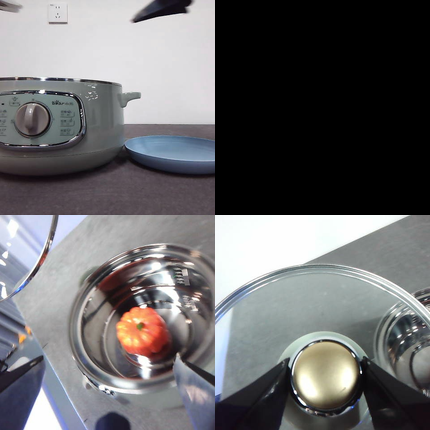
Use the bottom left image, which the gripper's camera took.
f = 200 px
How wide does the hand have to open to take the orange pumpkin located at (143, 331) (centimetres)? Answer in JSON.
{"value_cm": 7.2}

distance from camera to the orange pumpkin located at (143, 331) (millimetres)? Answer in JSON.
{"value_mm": 301}

